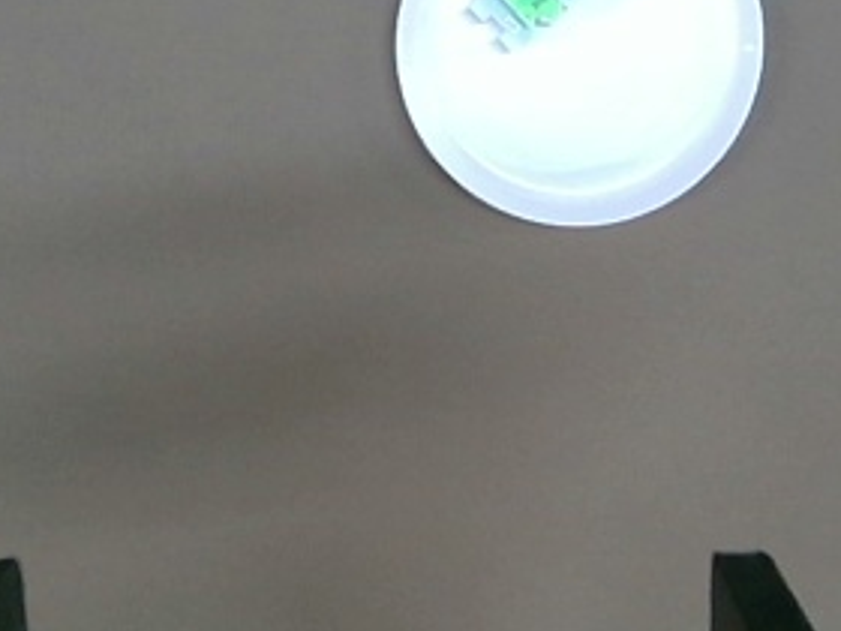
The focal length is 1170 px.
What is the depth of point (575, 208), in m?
0.60
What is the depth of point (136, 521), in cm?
64.8
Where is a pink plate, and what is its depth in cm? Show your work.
Position in the image: (647, 136)
Opposite edges: (394, 43), (764, 43)
Span in the image = 764 - 394 = 370 px
Actual span ≈ 18.6 cm
Depth = focal length × actual span / span in the image = 1170 × 18.6 / 370 = 58.8 cm
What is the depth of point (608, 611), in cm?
65.1
